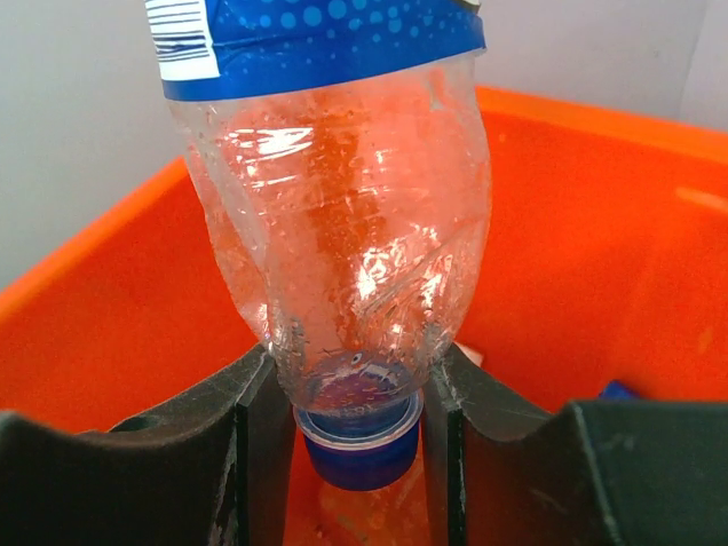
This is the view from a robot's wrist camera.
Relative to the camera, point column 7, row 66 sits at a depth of 13.8 inches.
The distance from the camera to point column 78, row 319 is 10.0 inches.
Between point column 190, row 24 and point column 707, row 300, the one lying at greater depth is point column 707, row 300.
